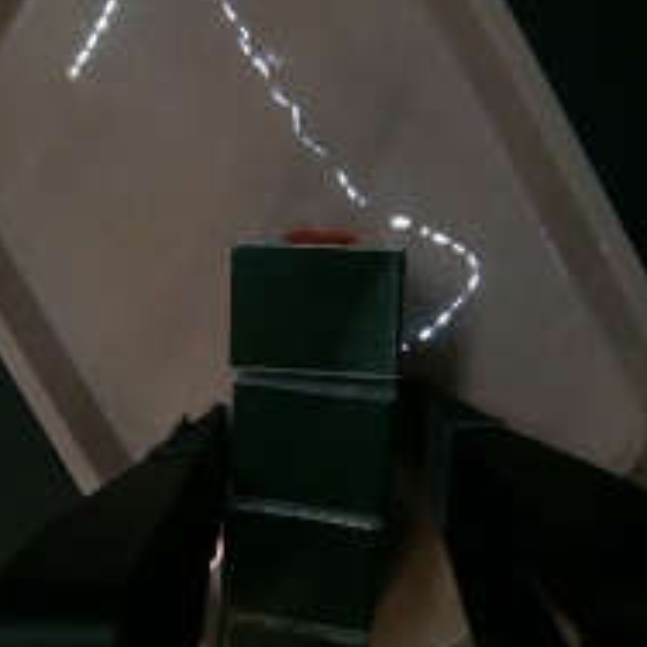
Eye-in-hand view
### whether the sushi roll at pixel <318, 538> is farther from the viewer than the pink tray at pixel <60, 125>
True or false?
false

### Which of the spot at pixel <579, 60> and the spot at pixel <156, 480> is at the greater distance from the camera?
the spot at pixel <579, 60>

### The spot at pixel <129, 142> is how far from the camera?
15.9 cm

### Checking: how far is the spot at pixel <129, 142> from the sushi roll at pixel <318, 538>?
10.3 cm

### what depth is the spot at pixel <187, 187> at
15.9 cm

### Would the spot at pixel <87, 197> be farther from the viewpoint than the spot at pixel <280, 593>? True or false?
true

